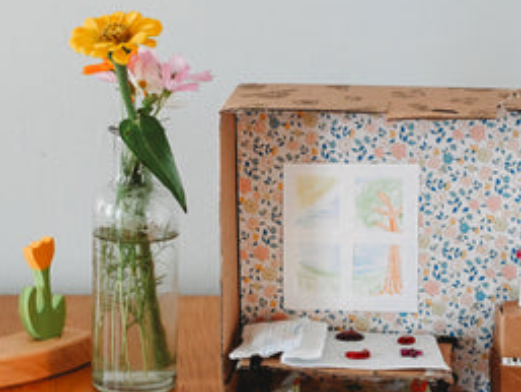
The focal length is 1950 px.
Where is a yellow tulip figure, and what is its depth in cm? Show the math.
Position in the image: (41, 295)
Edge pixels: (39, 240), (43, 340)
Apparent size = sqrt((43 - 39)**2 + (340 - 240)**2) = 100 px
Real size ~ 6.4 cm
Depth = focal length * real size / apparent size = 1950 * 6.4 / 100 = 124.8 cm
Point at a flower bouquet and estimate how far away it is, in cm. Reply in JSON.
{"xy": [134, 212], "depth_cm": 120.8}
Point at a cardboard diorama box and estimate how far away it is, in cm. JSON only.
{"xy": [453, 263], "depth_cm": 121.0}
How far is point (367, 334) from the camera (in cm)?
122.0
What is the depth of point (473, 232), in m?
1.204
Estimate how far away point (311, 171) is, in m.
1.213
